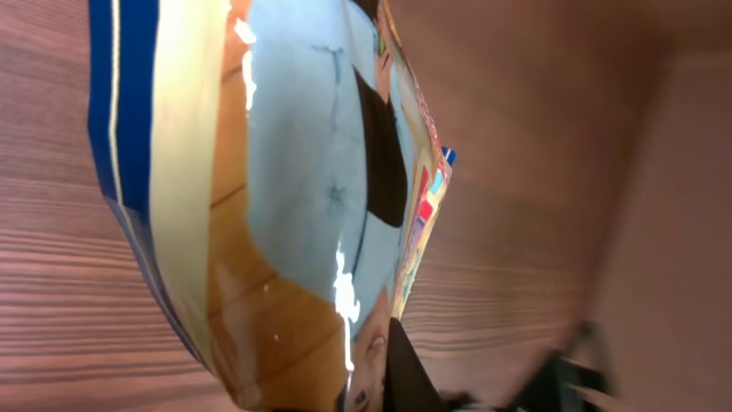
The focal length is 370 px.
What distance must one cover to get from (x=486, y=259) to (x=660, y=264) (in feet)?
1.493

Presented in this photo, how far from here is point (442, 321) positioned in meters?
0.524

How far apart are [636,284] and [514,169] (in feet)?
1.527

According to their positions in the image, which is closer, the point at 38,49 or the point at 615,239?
the point at 38,49

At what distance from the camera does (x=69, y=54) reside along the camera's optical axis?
0.243 meters

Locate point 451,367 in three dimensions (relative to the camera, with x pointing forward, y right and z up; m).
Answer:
(0.561, 0.128, -0.244)

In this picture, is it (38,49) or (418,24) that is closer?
(38,49)

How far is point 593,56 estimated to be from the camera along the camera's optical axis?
596 mm

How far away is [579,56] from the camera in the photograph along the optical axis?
0.573m

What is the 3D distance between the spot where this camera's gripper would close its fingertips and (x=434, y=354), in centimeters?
48.0

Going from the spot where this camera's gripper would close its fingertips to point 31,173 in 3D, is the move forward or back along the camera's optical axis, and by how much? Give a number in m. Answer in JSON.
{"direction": "forward", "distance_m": 0.150}

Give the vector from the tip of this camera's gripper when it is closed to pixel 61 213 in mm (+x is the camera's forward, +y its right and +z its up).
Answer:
(163, -214, 29)

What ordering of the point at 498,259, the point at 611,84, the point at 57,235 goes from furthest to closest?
the point at 611,84 → the point at 498,259 → the point at 57,235

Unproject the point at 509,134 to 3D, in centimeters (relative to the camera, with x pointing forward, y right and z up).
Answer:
(51.7, 19.9, 10.1)

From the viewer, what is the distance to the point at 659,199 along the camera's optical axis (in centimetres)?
75.1

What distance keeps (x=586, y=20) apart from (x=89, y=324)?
2.374 feet

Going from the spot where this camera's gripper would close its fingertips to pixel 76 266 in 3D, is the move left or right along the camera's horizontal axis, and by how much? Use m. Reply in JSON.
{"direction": "left", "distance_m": 0.213}

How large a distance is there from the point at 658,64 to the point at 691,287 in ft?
1.451

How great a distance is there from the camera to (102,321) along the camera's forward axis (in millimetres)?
288

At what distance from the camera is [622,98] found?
68.4cm

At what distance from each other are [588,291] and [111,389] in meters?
0.834

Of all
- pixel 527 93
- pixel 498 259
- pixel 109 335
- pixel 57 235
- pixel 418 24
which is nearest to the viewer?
pixel 57 235

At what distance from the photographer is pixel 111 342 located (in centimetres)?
29.5

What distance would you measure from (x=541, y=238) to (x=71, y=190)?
0.628 metres

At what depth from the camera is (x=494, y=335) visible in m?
0.610

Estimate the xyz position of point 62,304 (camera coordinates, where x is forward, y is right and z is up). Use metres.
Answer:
(0.271, -0.225, -0.072)
